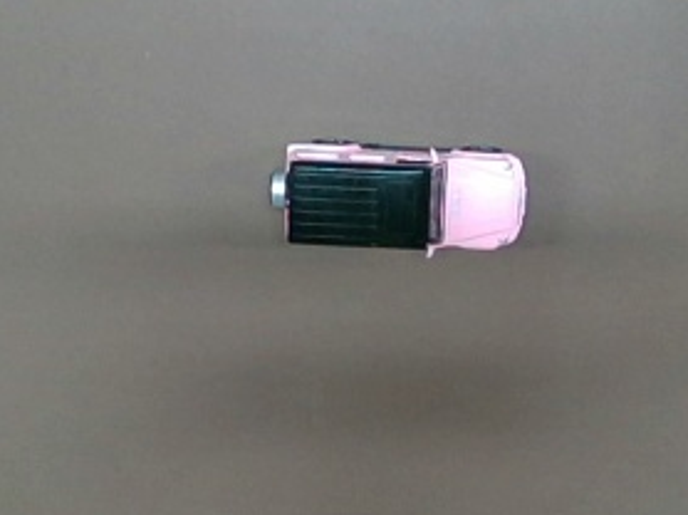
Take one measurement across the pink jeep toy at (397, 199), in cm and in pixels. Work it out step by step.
Actual size ≈ 5.0 cm
Endpoints: (395, 247), (400, 148)
Size in pixels = √((400 − 395)² + (247 − 148)²) = 99 px
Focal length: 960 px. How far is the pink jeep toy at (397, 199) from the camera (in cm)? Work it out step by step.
Depth = focal length × actual size / size in pixels = 960 × 5.0 / 99 = 48.5 cm
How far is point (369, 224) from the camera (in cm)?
47.9
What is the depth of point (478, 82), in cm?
51.2
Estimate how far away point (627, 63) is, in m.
0.506
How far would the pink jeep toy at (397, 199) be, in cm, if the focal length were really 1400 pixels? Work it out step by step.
Depth = focal length × actual size / size in pixels = 1400 × 5.0 / 99 = 70.7 cm
